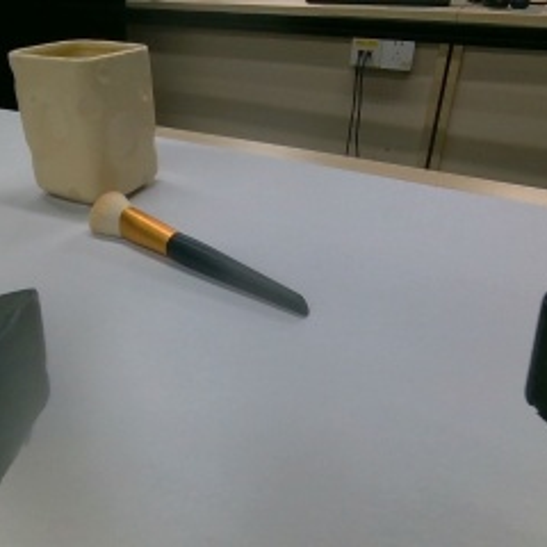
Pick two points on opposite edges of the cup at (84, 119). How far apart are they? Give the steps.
Actual span ≈ 9.8 cm
Edge pixels: (24, 131), (154, 106)
Apparent span = sqrt((154 - 24)^2 + (131 - 106)^2) = 132 px
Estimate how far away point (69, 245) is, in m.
0.33
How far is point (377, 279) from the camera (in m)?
0.29
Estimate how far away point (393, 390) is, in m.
0.22
